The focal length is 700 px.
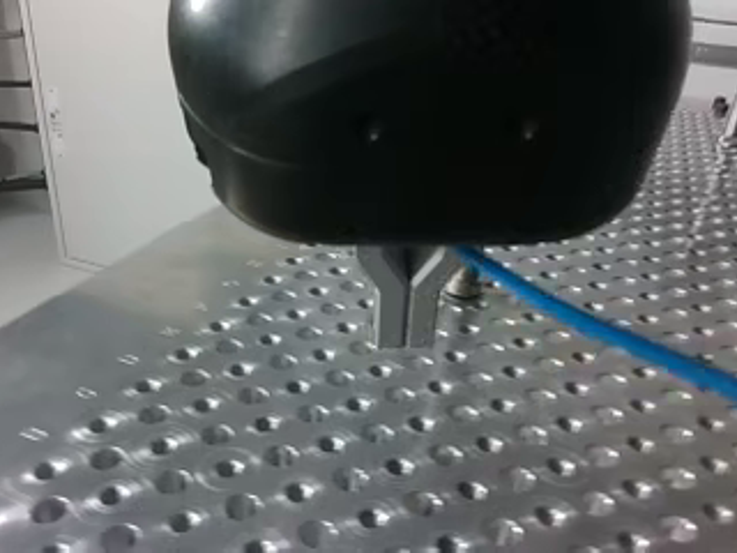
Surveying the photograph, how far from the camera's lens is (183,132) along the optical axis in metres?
1.419

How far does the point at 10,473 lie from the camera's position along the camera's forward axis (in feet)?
0.566

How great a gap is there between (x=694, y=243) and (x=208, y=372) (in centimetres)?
24.8

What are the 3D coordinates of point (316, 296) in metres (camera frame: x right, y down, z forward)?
(-0.020, 0.008, 0.268)

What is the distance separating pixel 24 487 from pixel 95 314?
8.4cm

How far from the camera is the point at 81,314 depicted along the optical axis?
0.242m

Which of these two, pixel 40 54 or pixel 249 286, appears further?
pixel 40 54

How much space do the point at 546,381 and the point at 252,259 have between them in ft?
0.429

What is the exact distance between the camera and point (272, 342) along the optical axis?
9.42 inches

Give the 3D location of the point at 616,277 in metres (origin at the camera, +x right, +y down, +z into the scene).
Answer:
(0.106, 0.001, 0.304)

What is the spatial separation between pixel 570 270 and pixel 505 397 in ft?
0.347

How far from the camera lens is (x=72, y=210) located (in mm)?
1620

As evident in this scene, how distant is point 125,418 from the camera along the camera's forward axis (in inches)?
7.68

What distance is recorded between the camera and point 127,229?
5.187 feet

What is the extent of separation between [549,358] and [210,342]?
0.116m

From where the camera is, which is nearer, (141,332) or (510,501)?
(510,501)

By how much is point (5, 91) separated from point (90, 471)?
1906 mm

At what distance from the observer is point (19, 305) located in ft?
4.995

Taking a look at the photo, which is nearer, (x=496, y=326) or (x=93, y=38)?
(x=496, y=326)

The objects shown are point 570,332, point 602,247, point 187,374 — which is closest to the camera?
point 187,374

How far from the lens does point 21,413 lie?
0.634 ft

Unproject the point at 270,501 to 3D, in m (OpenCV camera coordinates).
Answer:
(-0.024, 0.056, 0.172)

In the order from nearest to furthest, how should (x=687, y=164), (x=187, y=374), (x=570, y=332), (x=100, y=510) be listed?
(x=100, y=510), (x=187, y=374), (x=570, y=332), (x=687, y=164)
